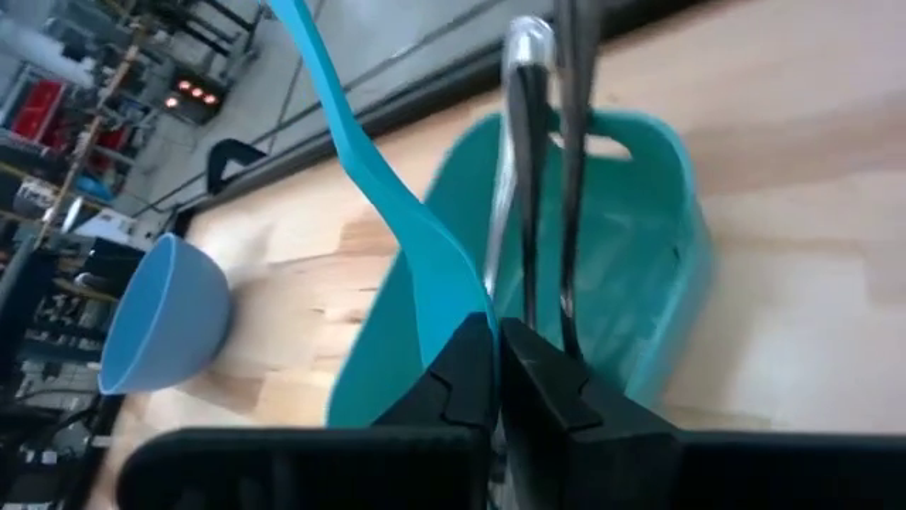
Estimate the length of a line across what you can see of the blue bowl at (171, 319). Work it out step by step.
Real size ≈ 12.4 cm
Edges: (137, 389), (204, 254)
Size in the image = √((204 - 137)² + (389 - 254)²) = 151 px
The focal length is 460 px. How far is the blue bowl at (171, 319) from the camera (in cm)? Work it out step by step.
Distance from the camera = focal length · real size / size in the image = 460 · 12.4 / 151 = 37.8 cm
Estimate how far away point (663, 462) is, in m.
0.037
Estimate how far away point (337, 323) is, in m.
0.316
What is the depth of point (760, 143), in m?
0.167
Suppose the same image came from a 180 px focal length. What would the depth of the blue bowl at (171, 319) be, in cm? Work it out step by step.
Distance from the camera = focal length · real size / size in the image = 180 · 12.4 / 151 = 14.8 cm
